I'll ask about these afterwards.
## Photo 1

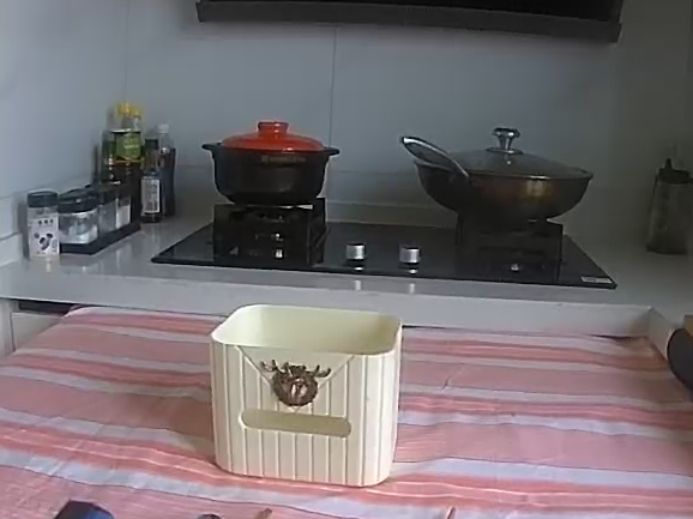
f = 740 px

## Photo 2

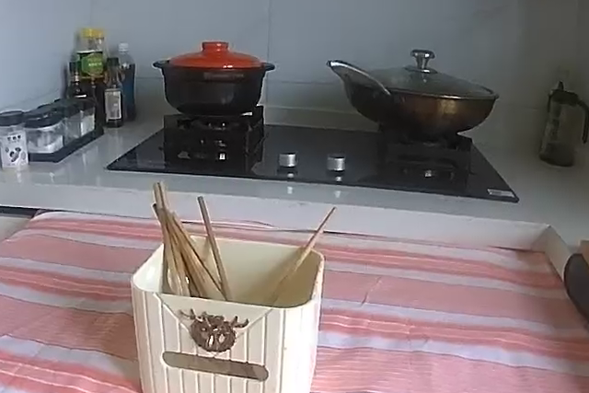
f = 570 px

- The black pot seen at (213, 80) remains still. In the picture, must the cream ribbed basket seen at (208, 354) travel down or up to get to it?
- up
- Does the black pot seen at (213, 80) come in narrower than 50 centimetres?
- yes
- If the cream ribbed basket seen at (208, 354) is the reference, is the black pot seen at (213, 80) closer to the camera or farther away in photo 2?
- farther
